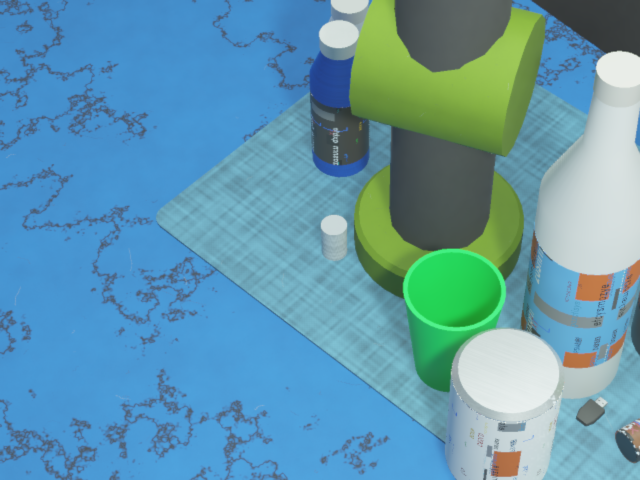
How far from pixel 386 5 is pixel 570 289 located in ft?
0.744

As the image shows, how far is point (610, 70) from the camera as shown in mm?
898

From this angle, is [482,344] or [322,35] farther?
[322,35]

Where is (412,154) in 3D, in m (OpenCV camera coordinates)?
(0.066, -0.061, 1.079)

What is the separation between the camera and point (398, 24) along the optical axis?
1.004 meters

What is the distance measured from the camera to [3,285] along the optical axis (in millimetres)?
1189

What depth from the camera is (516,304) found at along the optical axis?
3.819 feet

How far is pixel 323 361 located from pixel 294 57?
1.063 ft

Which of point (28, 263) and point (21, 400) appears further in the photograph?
point (28, 263)

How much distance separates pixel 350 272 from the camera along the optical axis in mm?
1186

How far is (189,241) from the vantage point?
120.9cm

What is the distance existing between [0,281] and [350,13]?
0.346 m

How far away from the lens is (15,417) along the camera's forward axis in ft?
3.651

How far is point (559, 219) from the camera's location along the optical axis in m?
0.971

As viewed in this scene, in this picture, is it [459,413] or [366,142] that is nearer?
[459,413]

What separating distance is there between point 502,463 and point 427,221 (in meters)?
0.201

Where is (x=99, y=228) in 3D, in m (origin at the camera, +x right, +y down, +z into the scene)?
(-0.178, -0.009, 1.223)
